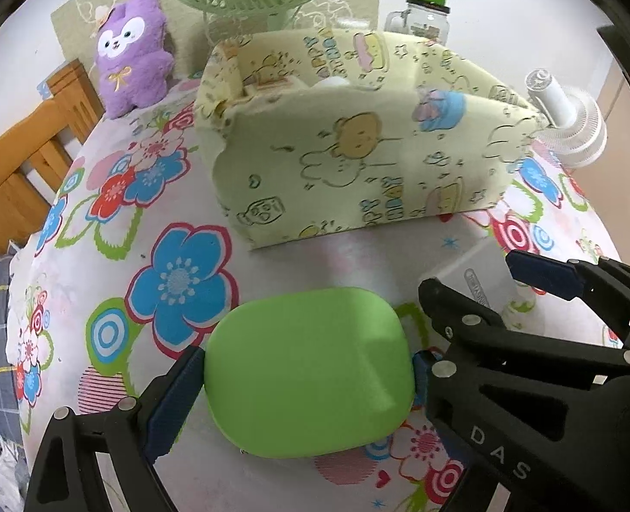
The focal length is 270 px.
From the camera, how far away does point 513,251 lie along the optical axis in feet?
0.422

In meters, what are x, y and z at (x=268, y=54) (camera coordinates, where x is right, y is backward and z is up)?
(-0.037, -0.171, 0.169)

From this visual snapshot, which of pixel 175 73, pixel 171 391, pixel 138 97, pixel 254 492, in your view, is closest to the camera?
pixel 171 391

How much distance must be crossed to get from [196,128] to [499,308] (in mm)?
162

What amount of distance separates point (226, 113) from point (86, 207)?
0.790 ft

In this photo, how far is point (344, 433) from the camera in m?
0.088

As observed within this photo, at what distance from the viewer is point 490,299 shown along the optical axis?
112 mm

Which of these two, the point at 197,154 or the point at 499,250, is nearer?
the point at 499,250

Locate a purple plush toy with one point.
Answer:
[134,52]

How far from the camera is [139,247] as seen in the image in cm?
16.9

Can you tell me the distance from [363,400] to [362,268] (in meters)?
0.083

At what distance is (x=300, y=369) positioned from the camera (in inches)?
3.93

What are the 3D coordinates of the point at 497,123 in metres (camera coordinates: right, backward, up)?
(0.094, -0.101, 0.071)

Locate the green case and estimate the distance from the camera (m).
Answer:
(311, 373), 0.099 m

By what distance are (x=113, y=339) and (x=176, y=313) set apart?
0.179ft

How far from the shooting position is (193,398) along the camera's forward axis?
0.088 meters

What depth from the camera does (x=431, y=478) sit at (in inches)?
3.73

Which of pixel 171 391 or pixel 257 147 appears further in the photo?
pixel 257 147

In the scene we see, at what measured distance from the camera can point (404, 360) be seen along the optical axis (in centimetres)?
10.3
